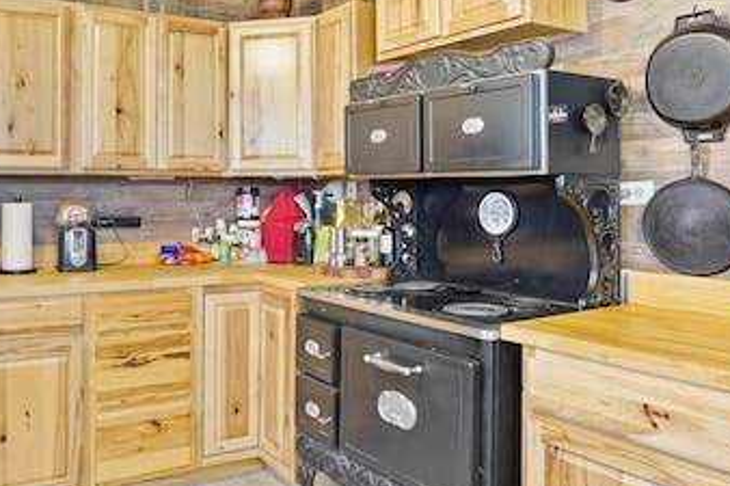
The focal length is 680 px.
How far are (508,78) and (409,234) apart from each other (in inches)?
34.7

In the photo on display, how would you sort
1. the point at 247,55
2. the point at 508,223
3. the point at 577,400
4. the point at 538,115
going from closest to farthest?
1. the point at 577,400
2. the point at 538,115
3. the point at 508,223
4. the point at 247,55

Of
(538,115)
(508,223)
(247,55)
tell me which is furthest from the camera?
(247,55)

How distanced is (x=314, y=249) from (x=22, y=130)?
4.80 ft

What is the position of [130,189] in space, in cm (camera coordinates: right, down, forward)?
(-117, -27, 323)

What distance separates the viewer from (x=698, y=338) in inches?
70.4

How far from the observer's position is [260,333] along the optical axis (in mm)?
2997

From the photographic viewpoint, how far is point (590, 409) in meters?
1.74

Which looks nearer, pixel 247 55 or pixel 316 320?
pixel 316 320

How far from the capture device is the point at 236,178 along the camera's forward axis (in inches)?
138

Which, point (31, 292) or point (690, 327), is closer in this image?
point (690, 327)

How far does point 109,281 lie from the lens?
104 inches

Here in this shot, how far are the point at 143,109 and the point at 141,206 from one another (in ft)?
1.78

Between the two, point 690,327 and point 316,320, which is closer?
point 690,327

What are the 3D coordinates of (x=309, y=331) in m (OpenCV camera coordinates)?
(-0.23, 0.34, 2.62)

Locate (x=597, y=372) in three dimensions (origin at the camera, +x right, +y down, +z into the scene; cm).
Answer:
(52, 30, 172)

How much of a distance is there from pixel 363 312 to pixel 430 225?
0.63m

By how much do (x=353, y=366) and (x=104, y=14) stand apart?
185 centimetres

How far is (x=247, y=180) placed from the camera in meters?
3.64

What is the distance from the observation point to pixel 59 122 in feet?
8.98

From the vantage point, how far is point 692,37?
2138 millimetres

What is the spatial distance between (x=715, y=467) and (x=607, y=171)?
103cm

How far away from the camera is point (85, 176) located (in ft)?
9.66
